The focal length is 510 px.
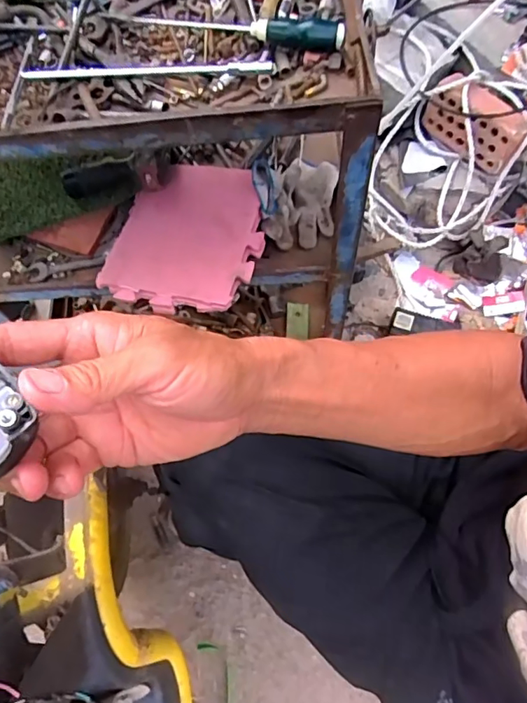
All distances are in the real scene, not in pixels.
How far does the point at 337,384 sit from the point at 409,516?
0.25 metres

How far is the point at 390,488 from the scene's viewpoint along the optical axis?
54.5 centimetres

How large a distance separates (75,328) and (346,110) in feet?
1.32

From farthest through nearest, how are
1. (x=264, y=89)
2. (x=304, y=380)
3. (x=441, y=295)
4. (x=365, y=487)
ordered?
(x=441, y=295) → (x=264, y=89) → (x=365, y=487) → (x=304, y=380)

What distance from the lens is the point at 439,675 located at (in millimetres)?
441

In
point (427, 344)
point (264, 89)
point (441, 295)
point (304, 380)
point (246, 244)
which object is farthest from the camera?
point (441, 295)

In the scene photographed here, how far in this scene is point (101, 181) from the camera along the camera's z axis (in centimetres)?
83.0

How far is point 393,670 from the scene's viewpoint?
45.1 centimetres

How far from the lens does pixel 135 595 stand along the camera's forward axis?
3.255 feet

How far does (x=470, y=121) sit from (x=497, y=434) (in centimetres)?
100.1

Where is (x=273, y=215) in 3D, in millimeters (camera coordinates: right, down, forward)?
(16, -214, 827)

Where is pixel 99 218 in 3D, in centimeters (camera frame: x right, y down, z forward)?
(-27.7, -21.9, 86.3)

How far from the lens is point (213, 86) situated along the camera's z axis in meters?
0.59

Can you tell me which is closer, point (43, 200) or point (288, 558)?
point (288, 558)

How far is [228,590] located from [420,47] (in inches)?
50.68

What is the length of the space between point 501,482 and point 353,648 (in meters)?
0.21

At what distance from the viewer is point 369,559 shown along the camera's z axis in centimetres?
46.8

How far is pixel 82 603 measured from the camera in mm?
491

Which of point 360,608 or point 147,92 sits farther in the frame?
point 147,92

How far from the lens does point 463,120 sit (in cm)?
116.2

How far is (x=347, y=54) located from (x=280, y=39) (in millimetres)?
79

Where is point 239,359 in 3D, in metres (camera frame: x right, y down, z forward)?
(-0.013, 0.006, 0.278)

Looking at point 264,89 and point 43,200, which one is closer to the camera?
point 264,89
